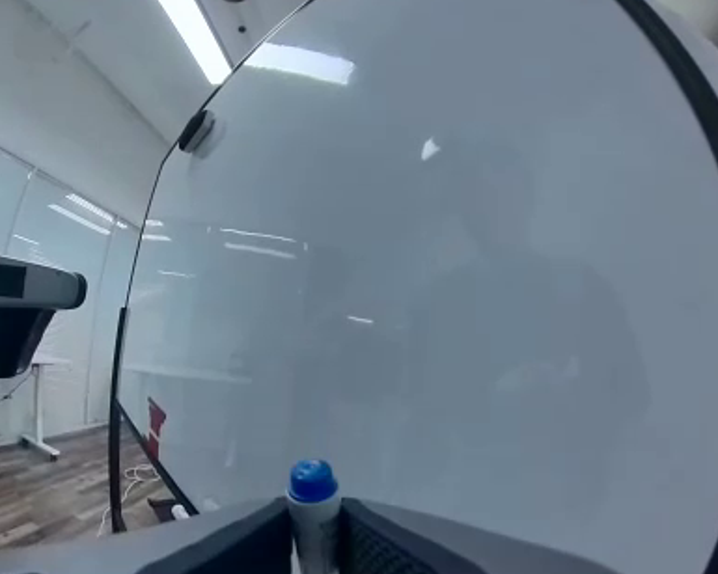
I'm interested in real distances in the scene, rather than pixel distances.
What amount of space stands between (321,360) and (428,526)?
0.140 metres

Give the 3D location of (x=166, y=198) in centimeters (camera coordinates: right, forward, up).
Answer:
(-51.0, 67.6, 27.1)

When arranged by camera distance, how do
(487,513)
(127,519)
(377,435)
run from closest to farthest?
(487,513)
(377,435)
(127,519)

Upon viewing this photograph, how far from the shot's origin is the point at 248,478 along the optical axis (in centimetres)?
20.6

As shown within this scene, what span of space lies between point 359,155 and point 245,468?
11.82 inches

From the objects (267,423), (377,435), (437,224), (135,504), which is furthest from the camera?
(135,504)

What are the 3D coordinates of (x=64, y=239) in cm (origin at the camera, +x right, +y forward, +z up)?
(-270.5, 186.3, 65.1)

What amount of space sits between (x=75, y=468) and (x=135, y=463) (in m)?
0.510

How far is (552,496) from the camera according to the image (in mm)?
91

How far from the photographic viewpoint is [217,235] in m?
0.372

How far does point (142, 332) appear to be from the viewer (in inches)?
21.68

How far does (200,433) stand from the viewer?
278mm

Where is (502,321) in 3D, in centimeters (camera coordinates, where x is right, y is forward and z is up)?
(7.1, 13.3, -1.4)

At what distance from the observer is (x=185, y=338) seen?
36.5 centimetres

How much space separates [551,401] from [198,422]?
14.24 inches

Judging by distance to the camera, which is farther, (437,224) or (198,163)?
(198,163)

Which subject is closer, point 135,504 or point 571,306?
point 571,306

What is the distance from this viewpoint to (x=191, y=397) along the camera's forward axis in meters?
0.313

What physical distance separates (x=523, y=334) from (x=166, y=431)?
49.1 centimetres

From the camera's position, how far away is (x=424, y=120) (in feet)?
0.664

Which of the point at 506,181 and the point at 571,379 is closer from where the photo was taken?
the point at 571,379

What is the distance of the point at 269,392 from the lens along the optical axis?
0.221 metres

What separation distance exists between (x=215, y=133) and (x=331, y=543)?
686 mm
